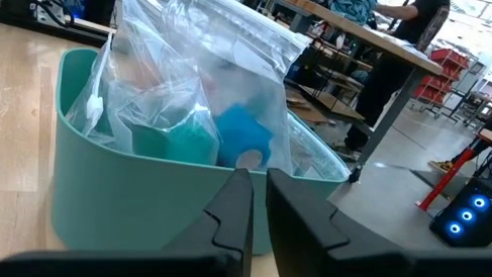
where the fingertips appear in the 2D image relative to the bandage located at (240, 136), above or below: below
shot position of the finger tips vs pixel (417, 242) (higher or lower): higher
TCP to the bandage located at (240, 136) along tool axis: 19.5 centimetres
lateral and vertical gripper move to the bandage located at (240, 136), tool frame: 0.6 centimetres right / 6.1 centimetres down
